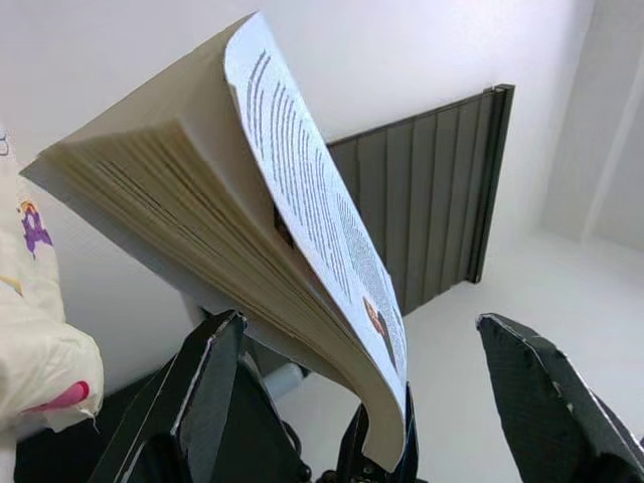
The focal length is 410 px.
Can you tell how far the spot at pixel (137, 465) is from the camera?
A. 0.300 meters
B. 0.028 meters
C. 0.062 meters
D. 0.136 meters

C

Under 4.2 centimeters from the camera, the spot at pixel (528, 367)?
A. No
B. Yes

A

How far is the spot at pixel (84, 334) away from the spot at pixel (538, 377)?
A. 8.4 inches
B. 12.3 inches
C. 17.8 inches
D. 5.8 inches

C

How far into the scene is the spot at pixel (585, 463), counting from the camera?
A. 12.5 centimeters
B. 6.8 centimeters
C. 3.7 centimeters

B

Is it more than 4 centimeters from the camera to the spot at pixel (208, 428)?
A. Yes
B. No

A

